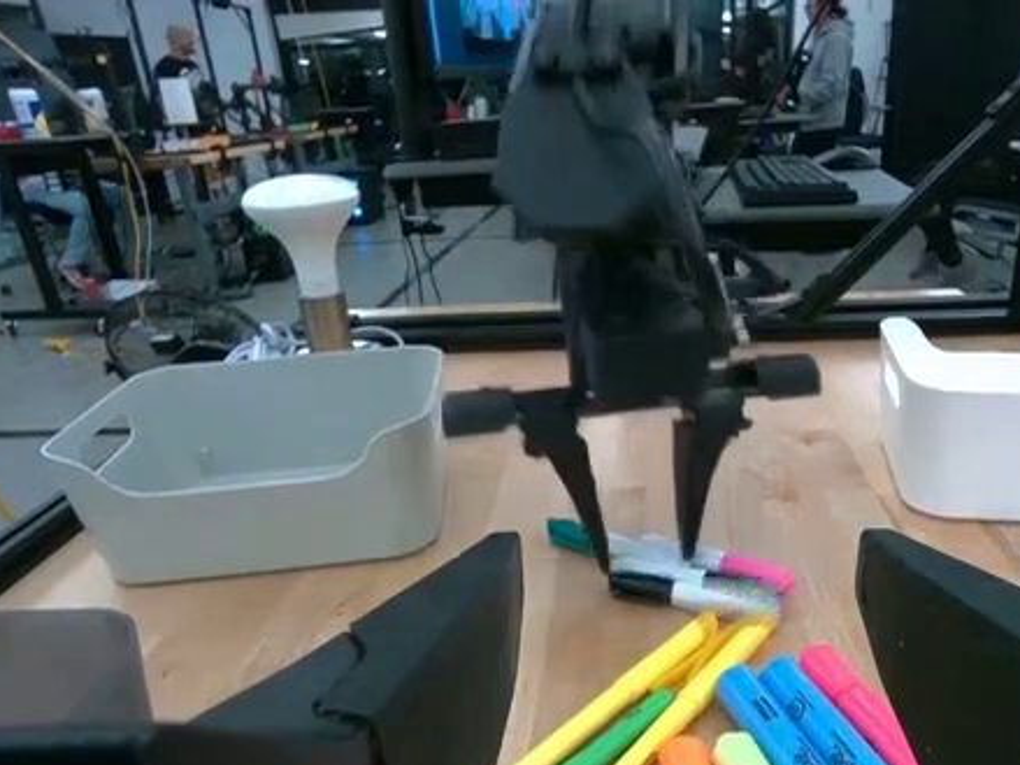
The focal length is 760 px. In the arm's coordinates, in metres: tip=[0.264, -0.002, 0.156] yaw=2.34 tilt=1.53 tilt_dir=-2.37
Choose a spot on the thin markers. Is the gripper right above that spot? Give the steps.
Thin markers: at (677, 570)
Spot straight below the gripper: below the image
Error right in the image ≈ 0.013 m
Error up in the image ≈ 0.227 m
Image right, in the arm's axes = (cos(yaw), sin(yaw)) = (cos(2.34), sin(2.34)) = (-0.696, 0.718)
Image up, in the arm's axes = (-sin(yaw), cos(yaw)) = (-0.718, -0.696)
Move = error right * image right + error up * image up = 0.013 * (-0.696, 0.718) + 0.227 * (-0.718, -0.696) = (-0.172, -0.149) m
Goal = tip + move = (0.264, -0.002) + (-0.172, -0.149) = (0.092, -0.151) m
Length of the move = sqrt((-0.172)^2 + (-0.149)^2) = 0.228 m
Lined up (within 0.02 m)? 0.228 >= 0.02, so no
